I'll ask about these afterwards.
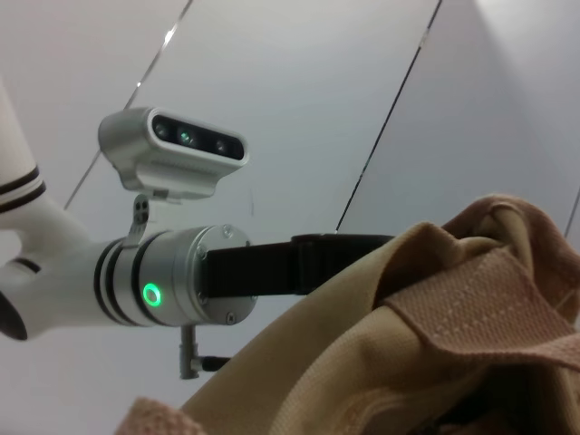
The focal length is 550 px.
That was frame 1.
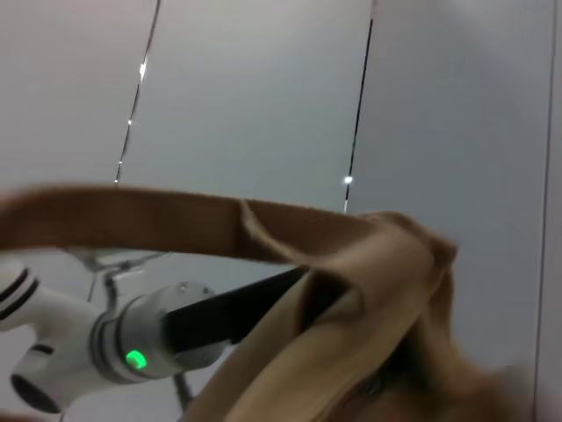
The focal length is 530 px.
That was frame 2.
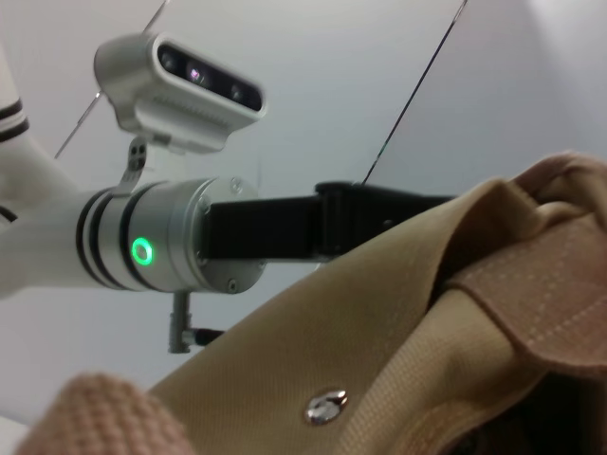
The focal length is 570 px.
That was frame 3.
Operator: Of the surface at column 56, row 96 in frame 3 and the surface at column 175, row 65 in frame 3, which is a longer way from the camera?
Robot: The surface at column 56, row 96 in frame 3.
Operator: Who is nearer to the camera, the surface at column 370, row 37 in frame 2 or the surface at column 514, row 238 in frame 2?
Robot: The surface at column 514, row 238 in frame 2.
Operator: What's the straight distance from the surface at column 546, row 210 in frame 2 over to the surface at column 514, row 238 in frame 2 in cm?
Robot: 5.0 centimetres.
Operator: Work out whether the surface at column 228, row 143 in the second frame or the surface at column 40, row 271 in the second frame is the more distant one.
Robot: The surface at column 228, row 143 in the second frame.
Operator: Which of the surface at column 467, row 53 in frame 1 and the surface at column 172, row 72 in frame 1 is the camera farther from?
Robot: The surface at column 467, row 53 in frame 1.
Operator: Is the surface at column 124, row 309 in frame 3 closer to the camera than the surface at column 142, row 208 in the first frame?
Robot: No.
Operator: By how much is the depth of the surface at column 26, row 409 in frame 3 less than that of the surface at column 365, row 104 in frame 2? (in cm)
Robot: 29.9 centimetres.
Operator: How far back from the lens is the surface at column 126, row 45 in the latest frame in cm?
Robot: 23.3 centimetres.
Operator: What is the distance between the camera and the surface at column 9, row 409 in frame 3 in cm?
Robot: 71.1 centimetres.
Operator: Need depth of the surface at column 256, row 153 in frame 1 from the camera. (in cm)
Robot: 87.4 centimetres.
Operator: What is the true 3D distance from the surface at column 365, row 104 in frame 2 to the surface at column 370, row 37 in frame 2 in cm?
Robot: 15.0 centimetres.
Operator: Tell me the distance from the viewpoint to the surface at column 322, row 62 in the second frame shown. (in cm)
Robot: 100.1 centimetres.
